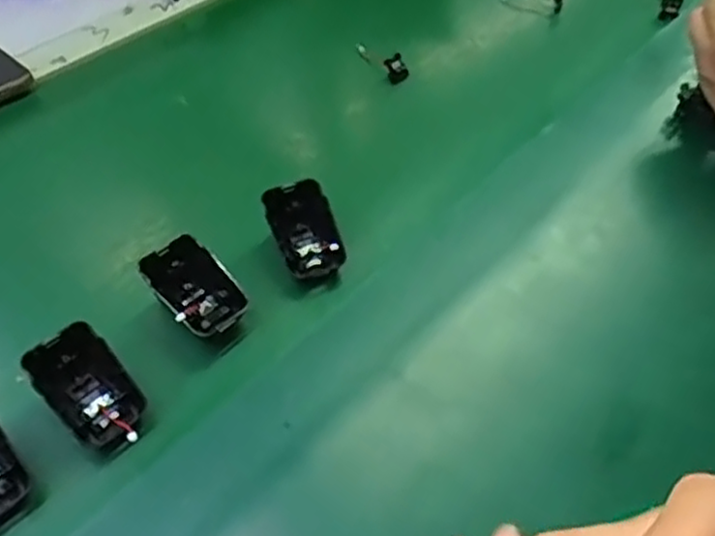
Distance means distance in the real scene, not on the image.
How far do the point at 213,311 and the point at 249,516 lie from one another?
5.51 inches

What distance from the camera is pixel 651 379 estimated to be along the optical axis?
44.2cm

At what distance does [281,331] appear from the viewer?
0.474 meters

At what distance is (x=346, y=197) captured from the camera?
3.542 feet

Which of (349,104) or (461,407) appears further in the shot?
(349,104)

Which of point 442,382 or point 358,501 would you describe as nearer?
point 358,501

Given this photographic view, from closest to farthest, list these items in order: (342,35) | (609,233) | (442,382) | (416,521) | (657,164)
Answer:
1. (416,521)
2. (442,382)
3. (609,233)
4. (657,164)
5. (342,35)

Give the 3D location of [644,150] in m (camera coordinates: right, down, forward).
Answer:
(0.250, -0.102, 0.617)

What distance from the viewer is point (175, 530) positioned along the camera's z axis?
14.85 inches

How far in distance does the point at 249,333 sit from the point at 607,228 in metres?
0.269

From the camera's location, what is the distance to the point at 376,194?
3.494ft

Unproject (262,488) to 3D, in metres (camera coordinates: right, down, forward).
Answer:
(-0.052, 0.120, 0.391)

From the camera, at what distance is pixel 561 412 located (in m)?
0.424

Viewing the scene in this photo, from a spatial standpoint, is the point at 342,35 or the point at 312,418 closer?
the point at 312,418

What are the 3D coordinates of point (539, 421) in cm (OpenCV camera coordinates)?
(10.7, 9.0, 41.9)

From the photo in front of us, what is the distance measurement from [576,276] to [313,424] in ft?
0.693

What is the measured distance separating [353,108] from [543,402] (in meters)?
0.660

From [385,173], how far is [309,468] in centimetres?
70.1

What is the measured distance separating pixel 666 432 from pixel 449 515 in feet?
0.469

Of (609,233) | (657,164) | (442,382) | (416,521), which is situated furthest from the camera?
(657,164)

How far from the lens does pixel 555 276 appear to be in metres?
0.492

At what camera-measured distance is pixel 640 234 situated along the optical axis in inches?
20.40

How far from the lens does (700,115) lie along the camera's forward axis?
23.25 inches
